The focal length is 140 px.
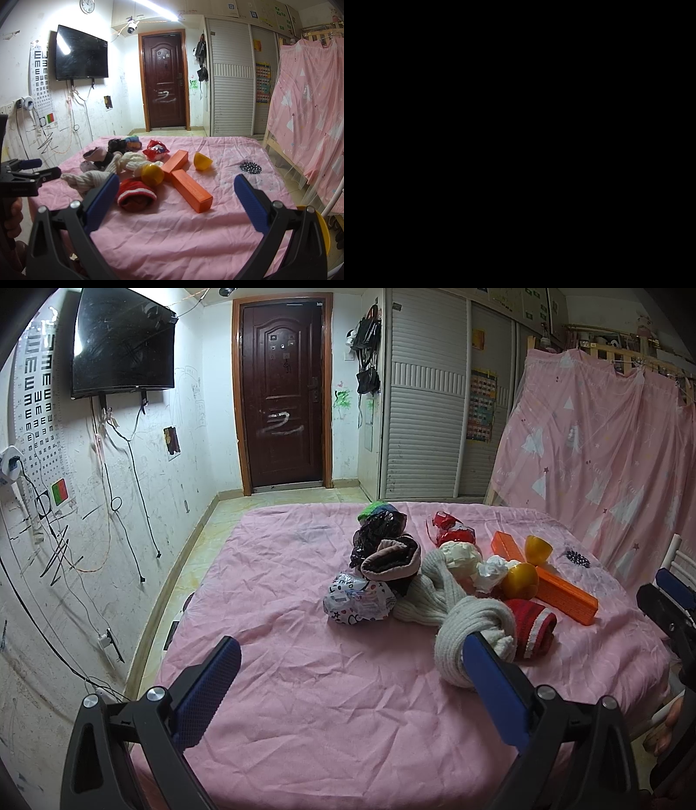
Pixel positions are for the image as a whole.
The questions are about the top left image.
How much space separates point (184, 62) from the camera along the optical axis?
2272 mm

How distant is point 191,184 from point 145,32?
2894 mm

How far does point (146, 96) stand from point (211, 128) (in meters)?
1.408

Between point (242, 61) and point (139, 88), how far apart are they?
1.921 meters

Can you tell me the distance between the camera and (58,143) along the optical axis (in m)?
0.913

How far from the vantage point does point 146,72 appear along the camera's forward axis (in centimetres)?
246.9

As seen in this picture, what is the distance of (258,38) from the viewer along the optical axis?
4.808ft

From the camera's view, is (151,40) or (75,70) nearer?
(75,70)

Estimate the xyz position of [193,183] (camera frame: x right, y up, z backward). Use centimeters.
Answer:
(3.4, -7.1, -21.3)

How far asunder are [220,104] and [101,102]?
170.8 centimetres

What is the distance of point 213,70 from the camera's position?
1753 millimetres

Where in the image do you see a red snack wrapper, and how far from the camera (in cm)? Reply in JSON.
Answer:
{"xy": [156, 151], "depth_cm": 32.3}

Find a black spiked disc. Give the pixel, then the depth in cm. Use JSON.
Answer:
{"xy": [250, 168], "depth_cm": 26.7}

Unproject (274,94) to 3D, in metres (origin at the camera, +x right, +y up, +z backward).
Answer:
(1.252, 0.552, -1.282)

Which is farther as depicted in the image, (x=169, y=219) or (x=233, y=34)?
(x=233, y=34)

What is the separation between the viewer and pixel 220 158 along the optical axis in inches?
12.57

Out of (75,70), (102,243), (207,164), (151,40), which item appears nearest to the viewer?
(102,243)

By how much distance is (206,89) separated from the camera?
2018 mm

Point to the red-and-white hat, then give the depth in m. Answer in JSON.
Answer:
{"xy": [135, 195], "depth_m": 0.188}

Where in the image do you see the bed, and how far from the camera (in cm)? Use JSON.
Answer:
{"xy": [185, 232], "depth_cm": 15.1}

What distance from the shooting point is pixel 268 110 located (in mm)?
1918
